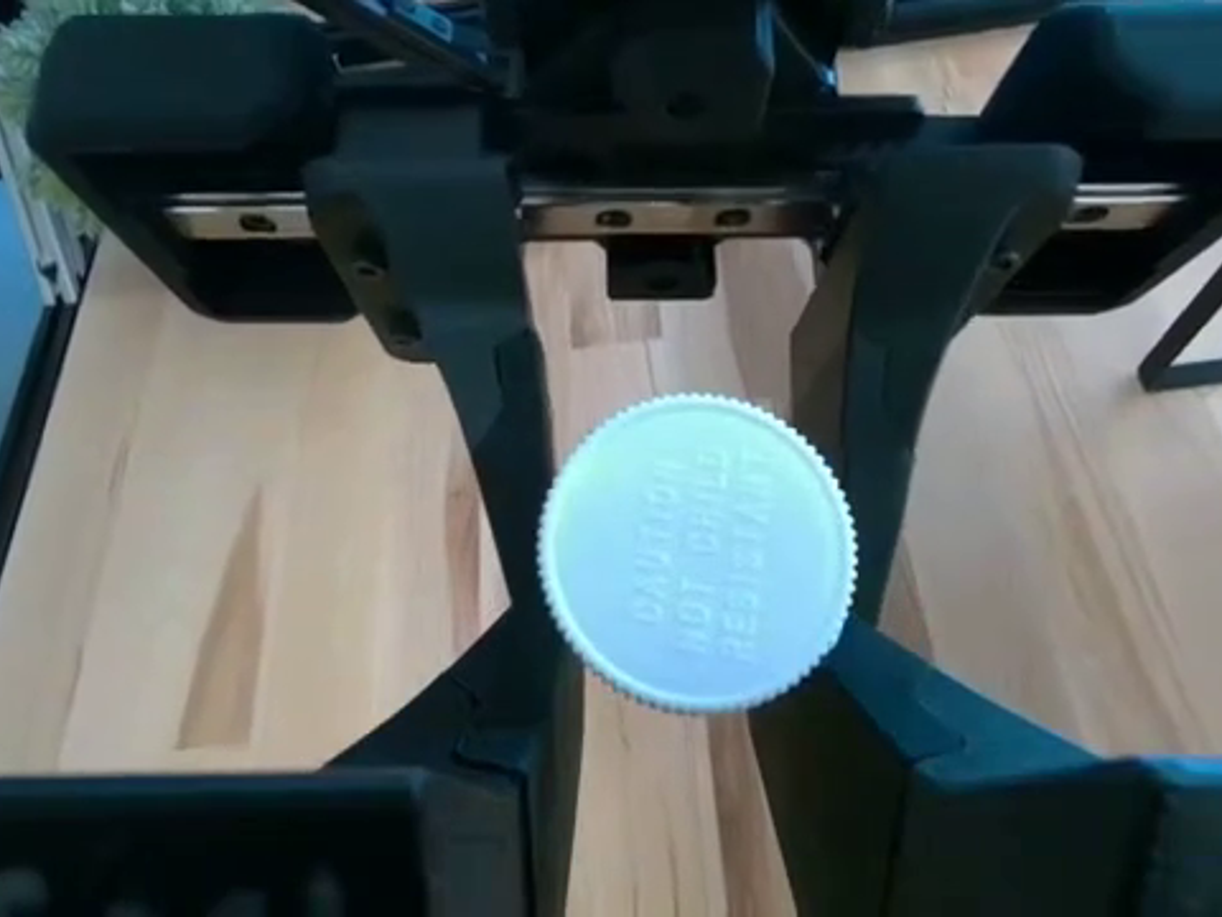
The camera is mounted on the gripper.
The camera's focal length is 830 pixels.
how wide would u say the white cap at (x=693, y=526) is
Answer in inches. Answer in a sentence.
Side to side, the width of the white cap at (x=693, y=526) is about 1.0 inches.
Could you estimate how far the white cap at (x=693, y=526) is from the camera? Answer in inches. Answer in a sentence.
The white cap at (x=693, y=526) has a depth from the camera of 2.7 inches.
